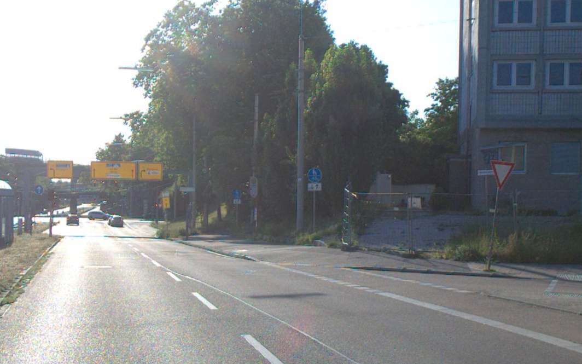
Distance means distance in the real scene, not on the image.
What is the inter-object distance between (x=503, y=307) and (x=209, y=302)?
4790 millimetres

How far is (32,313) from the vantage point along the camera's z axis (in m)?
13.2

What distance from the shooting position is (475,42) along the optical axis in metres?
46.0

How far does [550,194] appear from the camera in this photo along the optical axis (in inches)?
1631

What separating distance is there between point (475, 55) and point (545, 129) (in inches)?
246

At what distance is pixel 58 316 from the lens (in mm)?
12938

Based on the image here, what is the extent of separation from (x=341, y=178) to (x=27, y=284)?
2613cm

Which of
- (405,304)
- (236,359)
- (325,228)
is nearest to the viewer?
(236,359)

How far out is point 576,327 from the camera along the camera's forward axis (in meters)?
11.5

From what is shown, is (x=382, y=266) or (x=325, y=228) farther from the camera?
(x=325, y=228)

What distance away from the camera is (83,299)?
1529 centimetres

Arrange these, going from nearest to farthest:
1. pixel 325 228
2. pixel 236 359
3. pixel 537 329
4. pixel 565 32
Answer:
pixel 236 359
pixel 537 329
pixel 325 228
pixel 565 32

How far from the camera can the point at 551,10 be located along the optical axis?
1643 inches

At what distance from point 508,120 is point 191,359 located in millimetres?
34099

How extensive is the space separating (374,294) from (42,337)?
7.20 m

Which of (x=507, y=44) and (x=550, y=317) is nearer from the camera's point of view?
(x=550, y=317)

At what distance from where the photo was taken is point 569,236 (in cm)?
2830

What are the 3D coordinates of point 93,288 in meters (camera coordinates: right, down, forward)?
(-4.04, 2.06, 17.72)

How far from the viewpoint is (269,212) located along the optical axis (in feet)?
181

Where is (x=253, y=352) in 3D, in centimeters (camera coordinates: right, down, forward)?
(-41, 178, 962)

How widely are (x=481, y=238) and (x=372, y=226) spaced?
1192cm

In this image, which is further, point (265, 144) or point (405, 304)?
point (265, 144)

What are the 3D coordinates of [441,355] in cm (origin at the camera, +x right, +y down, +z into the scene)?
(159, 176, 948)
